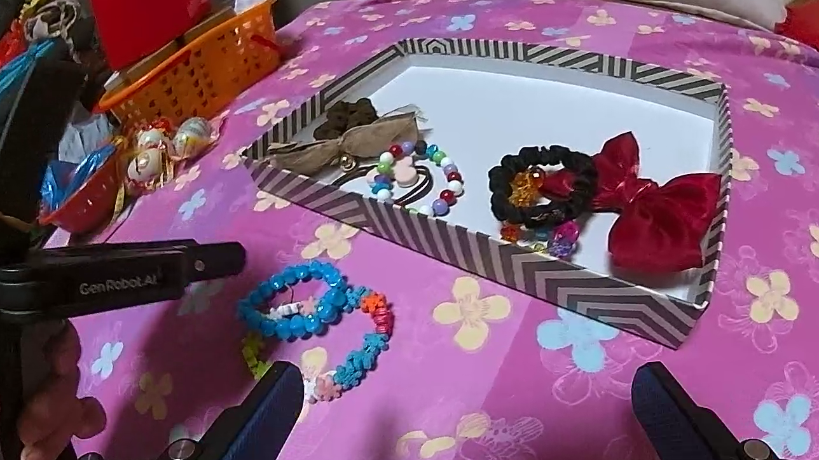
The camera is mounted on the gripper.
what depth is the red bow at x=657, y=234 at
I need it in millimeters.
172 mm.
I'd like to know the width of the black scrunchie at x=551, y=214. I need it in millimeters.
60 mm.
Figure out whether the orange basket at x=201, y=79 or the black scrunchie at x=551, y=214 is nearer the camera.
The black scrunchie.
